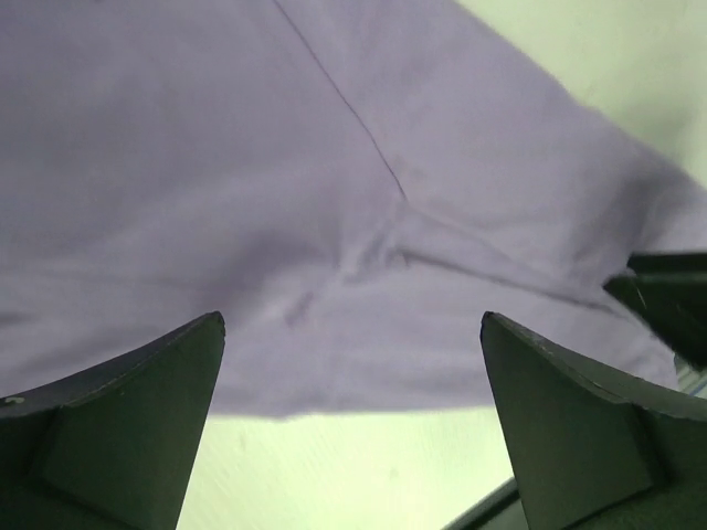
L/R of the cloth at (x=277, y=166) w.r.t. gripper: left
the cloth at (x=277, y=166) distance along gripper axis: 90 millimetres
